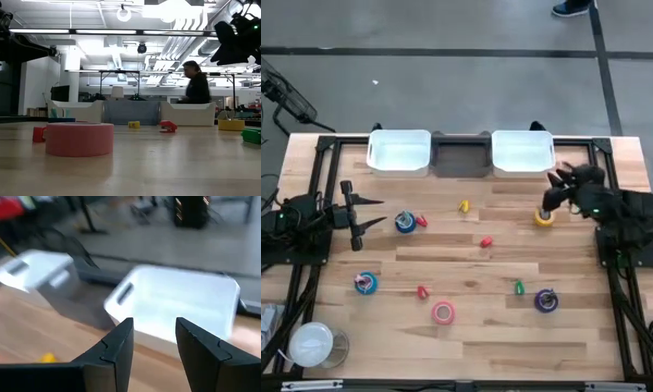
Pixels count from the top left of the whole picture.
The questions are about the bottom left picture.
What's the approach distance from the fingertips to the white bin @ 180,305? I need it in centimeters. 24.5cm
